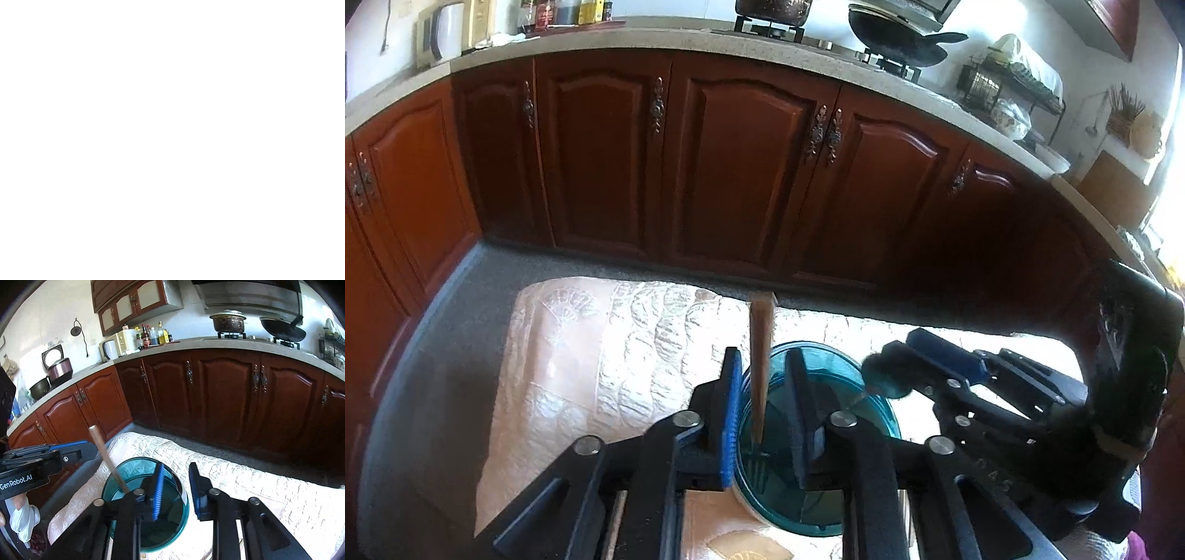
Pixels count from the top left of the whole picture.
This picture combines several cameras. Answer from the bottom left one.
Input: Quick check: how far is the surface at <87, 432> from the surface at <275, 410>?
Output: approximately 56.9 inches
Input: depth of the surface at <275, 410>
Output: approximately 22.9 inches
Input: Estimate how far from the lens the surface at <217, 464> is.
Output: approximately 9.9 inches
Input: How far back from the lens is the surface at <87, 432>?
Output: approximately 40.5 inches
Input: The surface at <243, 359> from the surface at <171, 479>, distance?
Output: approximately 26.7 inches
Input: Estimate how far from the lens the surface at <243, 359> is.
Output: approximately 21.1 inches
